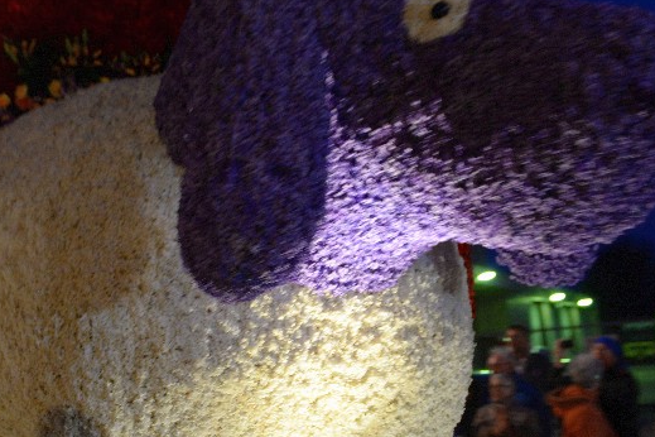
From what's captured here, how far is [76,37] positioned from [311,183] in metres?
1.29

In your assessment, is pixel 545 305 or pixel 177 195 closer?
pixel 177 195

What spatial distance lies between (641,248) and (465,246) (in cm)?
3347

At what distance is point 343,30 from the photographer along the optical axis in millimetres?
1750

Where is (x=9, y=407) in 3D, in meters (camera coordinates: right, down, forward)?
(-0.81, 0.48, 1.99)

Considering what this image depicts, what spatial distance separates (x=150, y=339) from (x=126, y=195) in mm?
345

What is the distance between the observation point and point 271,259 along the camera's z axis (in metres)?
1.69

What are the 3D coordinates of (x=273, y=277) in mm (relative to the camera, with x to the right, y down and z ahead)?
(-117, 125, 1719)

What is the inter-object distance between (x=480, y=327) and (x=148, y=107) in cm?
1809

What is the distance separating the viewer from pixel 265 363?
1.85 metres

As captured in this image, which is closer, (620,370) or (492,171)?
(492,171)

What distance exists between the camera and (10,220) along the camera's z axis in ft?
6.65

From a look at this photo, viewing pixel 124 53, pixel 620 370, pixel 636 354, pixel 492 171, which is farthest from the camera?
pixel 636 354

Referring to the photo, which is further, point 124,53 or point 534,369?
point 534,369

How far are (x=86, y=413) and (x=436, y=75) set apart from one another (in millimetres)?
1083

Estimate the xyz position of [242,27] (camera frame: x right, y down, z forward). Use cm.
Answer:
(-18, -40, 170)

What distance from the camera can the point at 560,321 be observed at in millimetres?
30378

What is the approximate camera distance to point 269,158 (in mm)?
1651

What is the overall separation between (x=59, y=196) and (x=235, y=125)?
0.57 meters

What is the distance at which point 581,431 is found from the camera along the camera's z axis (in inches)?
174

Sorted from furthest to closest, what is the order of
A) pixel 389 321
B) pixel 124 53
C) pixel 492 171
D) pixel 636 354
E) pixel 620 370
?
1. pixel 636 354
2. pixel 620 370
3. pixel 124 53
4. pixel 389 321
5. pixel 492 171

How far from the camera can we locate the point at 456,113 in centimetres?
170

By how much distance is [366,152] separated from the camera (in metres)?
1.78
